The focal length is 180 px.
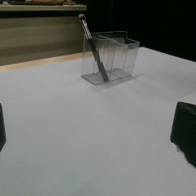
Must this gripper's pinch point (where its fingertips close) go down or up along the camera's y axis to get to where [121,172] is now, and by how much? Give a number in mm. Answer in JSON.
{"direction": "down", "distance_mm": 78}

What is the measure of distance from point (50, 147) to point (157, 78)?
1.150ft

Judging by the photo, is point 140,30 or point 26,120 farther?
point 140,30

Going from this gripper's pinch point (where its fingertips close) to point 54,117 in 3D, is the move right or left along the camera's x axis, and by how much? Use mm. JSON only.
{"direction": "left", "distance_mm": 63}

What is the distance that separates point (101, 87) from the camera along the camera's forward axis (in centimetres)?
39.5

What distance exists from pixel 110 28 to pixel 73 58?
0.872 m

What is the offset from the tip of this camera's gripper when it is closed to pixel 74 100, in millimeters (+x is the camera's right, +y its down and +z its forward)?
(-38, -2, 219)

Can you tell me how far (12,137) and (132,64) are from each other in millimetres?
334

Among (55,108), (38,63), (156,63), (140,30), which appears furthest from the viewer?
(140,30)

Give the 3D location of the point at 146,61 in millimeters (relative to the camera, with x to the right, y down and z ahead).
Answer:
(152, -117, 598)

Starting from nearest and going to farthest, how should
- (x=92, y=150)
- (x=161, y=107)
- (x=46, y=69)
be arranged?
(x=92, y=150)
(x=161, y=107)
(x=46, y=69)

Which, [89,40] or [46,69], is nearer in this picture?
[89,40]

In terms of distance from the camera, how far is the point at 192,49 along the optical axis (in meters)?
1.023

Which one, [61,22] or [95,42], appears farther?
[61,22]

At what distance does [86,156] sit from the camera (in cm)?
22.3

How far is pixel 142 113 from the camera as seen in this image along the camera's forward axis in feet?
1.084

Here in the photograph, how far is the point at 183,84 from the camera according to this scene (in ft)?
1.533

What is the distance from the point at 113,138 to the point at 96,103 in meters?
0.095

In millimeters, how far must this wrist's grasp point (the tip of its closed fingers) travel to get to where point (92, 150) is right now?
134

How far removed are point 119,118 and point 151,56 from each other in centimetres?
41.9

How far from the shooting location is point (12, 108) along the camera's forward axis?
0.286 metres

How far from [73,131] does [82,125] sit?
2.1 cm

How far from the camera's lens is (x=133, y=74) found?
48.7 centimetres

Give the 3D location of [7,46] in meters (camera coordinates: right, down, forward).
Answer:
(-0.745, -0.424, 1.371)

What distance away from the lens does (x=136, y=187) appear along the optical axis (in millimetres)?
198

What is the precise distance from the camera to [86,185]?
188 mm

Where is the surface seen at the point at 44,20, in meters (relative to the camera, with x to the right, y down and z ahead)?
(-0.469, -0.680, 1.503)
